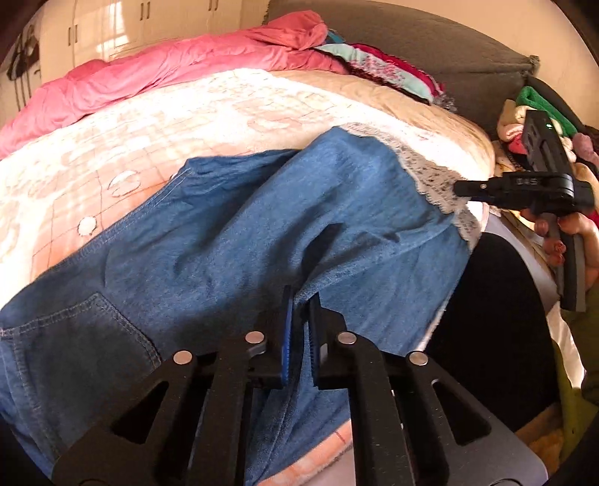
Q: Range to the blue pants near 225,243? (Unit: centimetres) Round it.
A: 13 cm.
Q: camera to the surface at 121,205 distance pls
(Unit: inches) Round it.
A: 7 in.
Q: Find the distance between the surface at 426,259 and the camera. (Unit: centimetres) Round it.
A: 18 cm.
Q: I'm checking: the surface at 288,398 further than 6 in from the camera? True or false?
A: False.
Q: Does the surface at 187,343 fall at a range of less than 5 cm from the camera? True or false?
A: False.
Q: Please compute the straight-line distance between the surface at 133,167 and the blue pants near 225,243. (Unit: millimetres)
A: 195 mm.
